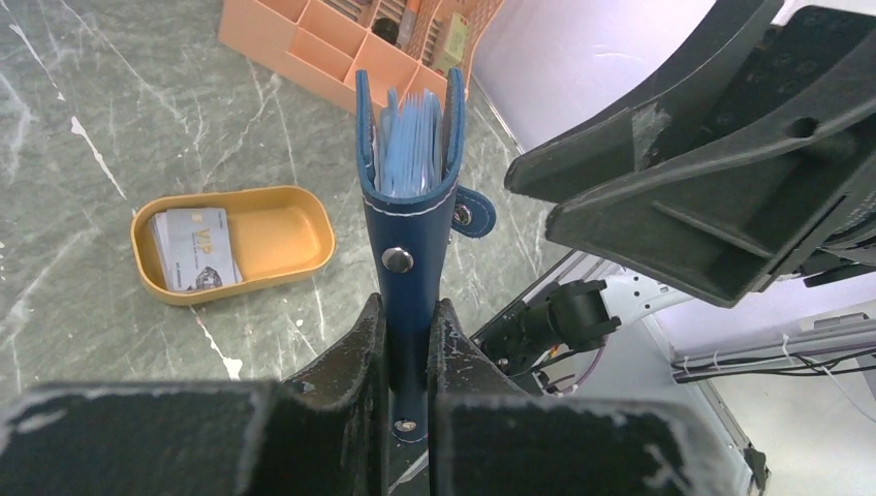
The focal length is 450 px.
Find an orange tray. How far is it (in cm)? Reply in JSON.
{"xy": [301, 233], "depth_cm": 52.7}
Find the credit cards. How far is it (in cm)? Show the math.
Pixel: (196, 250)
Opposite edges: (186, 208), (204, 290)
Span in the image = √((204 − 186)² + (290 − 208)²) = 84 px
Actual span ≈ 8.6 cm
Distance from the camera = focal length × actual span / span in the image = 450 × 8.6 / 84 = 46.1 cm
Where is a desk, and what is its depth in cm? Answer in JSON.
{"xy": [93, 114], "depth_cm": 45.8}
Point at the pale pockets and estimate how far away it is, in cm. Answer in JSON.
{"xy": [409, 145], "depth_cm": 10.2}
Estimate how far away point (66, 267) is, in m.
0.40
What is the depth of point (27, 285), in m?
0.38
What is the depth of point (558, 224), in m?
0.14
